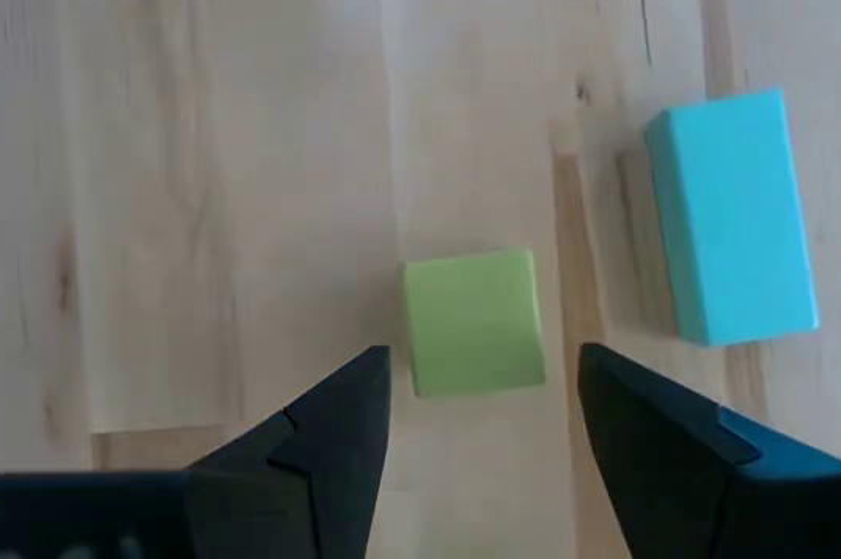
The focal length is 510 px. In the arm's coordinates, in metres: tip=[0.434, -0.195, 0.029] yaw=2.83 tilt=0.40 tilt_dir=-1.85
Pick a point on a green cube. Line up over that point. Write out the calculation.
Green cube: at (475, 322)
Going straight down, the gripper lands at: (490, 360)
Offset right in the image ≈ -0.004 m
Offset up in the image ≈ 0.008 m
Image right, in the arm's axes = (cos(yaw), sin(yaw)) = (cos(2.83), sin(2.83)) = (-0.952, 0.307)
Image up, in the arm's axes = (-sin(yaw), cos(yaw)) = (-0.307, -0.952)
Move = offset right · image right + offset up · image up = -0.004 · (-0.952, 0.307) + 0.008 · (-0.307, -0.952) = (0.001, -0.009) m
Target = tip + move = (0.434, -0.195) + (0.001, -0.009) = (0.435, -0.204) m
Length of the move = √(0.001² + (-0.009)²) = 0.009 m
Already lined up (within 0.02 m)? 0.009 < 0.02, so yes
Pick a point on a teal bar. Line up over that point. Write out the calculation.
Teal bar: at (731, 215)
Going straight down, the gripper lands at: (490, 360)
Offset right in the image ≈ 0.062 m
Offset up in the image ≈ 0.035 m
Image right, in the arm's axes = (cos(yaw), sin(yaw)) = (cos(2.83), sin(2.83)) = (-0.952, 0.307)
Image up, in the arm's axes = (-sin(yaw), cos(yaw)) = (-0.307, -0.952)
Move = offset right · image right + offset up · image up = 0.062 · (-0.952, 0.307) + 0.035 · (-0.307, -0.952) = (-0.070, -0.014) m
Target = tip + move = (0.434, -0.195) + (-0.070, -0.014) = (0.364, -0.209) m
Length of the move = √((-0.070)² + (-0.014)²) = 0.071 m
Already lined up (within 0.02 m)? 0.071 ≥ 0.02, so no
